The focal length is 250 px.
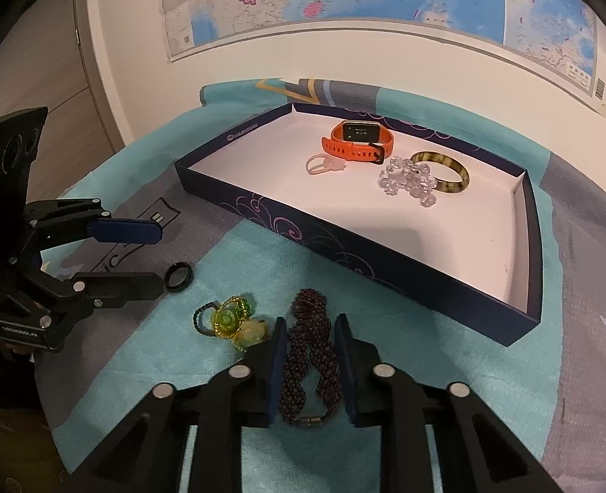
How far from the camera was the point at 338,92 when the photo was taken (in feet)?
1.095

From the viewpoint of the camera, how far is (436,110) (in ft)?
0.869

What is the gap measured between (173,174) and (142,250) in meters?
0.121

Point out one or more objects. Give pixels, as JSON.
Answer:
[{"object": "dark beaded bracelet", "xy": [307, 348]}]

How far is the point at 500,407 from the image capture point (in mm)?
79

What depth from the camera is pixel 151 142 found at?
369 mm

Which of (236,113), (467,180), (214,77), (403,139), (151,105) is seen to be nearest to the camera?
(467,180)

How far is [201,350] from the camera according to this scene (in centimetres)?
12.3

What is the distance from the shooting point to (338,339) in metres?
0.102

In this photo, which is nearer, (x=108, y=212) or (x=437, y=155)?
(x=108, y=212)

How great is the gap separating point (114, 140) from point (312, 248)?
145.6 cm

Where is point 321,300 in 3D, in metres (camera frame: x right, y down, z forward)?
(0.010, 0.030, 0.136)

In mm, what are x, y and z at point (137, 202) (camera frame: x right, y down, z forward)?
(-183, -51, 233)

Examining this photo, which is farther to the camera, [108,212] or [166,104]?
[166,104]

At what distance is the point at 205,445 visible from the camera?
1.69 inches

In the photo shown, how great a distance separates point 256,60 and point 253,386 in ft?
1.733

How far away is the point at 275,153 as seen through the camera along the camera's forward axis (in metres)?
0.257

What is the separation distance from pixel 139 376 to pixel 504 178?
349 millimetres
